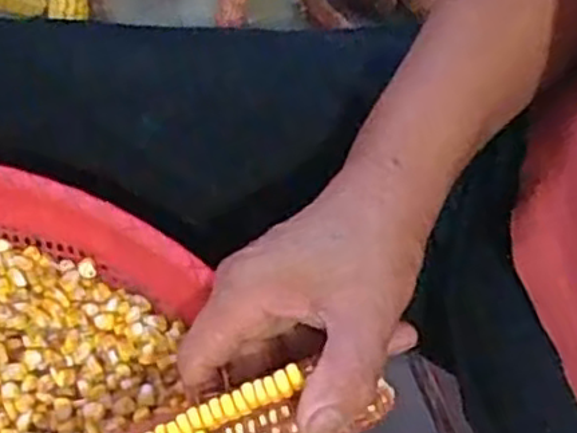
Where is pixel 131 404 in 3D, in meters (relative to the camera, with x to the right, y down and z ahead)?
(-0.080, 0.095, 0.396)

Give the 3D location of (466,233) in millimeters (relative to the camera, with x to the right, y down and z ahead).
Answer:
(88, 10, 420)

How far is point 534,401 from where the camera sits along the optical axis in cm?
40.6

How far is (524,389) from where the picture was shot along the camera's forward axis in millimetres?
408

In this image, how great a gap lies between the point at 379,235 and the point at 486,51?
3.59 inches

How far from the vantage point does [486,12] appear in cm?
35.9

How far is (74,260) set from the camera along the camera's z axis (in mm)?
414

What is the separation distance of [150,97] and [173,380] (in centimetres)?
16.0

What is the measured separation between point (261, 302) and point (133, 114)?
0.543ft

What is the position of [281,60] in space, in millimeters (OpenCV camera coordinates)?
(-6, -88, 471)

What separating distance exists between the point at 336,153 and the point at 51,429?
21.6cm

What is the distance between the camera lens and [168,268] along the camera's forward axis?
15.16 inches

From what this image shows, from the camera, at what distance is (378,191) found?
1.153 ft

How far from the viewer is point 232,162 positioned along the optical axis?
1.497 ft

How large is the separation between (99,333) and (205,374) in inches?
3.42

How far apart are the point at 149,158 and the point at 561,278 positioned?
0.732 feet

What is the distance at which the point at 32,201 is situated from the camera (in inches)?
15.24

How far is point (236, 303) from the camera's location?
336 millimetres
